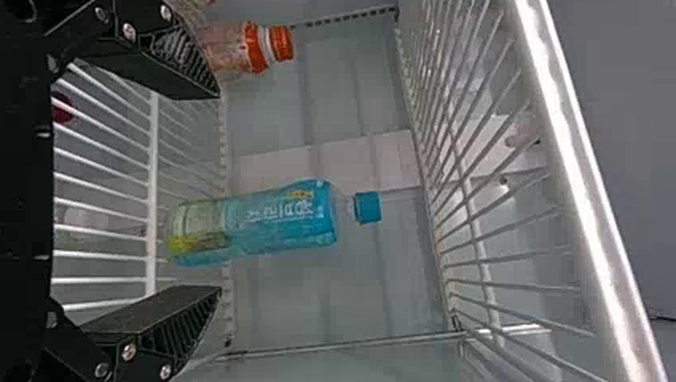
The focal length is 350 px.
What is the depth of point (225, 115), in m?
0.520
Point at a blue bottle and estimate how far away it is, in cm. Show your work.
Pixel: (278, 218)
Edges: (168, 236), (377, 203)
Size in pixels = sqrt((377 - 168)**2 + (236 - 203)**2) = 212 px
True size ~ 19.8 cm
Distance = focal length * true size / size in pixels = 350 * 19.8 / 212 = 32.7 cm
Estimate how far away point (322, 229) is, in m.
0.315
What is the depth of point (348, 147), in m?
0.498
